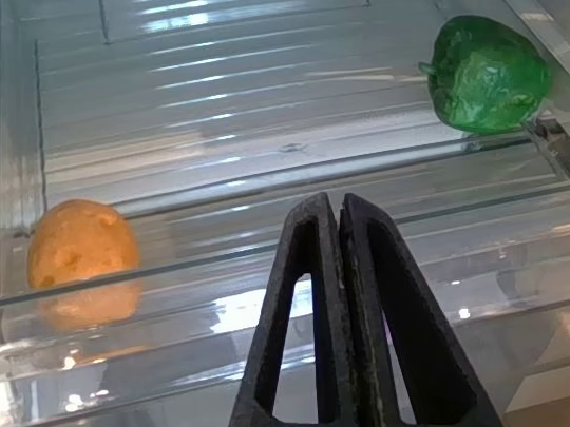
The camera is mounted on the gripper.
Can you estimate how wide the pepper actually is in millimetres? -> Probably around 86 millimetres.
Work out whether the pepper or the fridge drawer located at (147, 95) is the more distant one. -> The farther one is the fridge drawer.
